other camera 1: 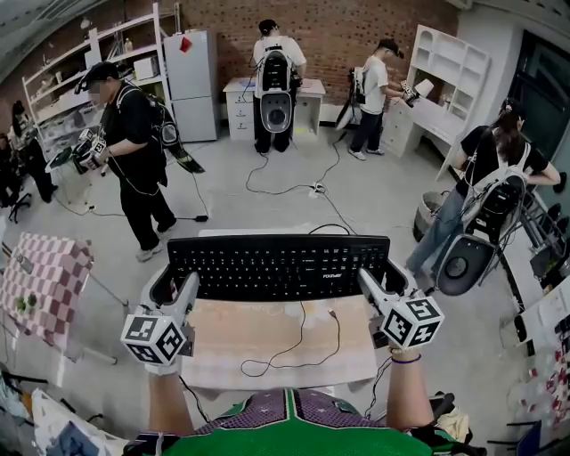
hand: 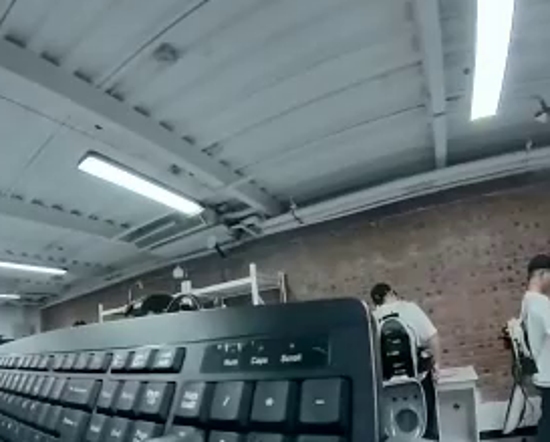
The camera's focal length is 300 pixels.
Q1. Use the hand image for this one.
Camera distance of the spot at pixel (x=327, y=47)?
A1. Around 1.87 meters.

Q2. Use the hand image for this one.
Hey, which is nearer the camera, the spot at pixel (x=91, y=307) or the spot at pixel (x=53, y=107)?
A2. The spot at pixel (x=53, y=107).

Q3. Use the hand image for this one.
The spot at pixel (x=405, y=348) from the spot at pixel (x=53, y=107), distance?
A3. Around 2.95 meters.

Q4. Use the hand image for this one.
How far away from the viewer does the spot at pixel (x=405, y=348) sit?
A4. Around 1.88 meters.

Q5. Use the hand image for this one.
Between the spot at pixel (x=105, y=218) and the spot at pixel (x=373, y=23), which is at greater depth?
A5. The spot at pixel (x=105, y=218).

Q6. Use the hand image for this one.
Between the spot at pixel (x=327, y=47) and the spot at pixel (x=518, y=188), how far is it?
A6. Around 2.39 meters.

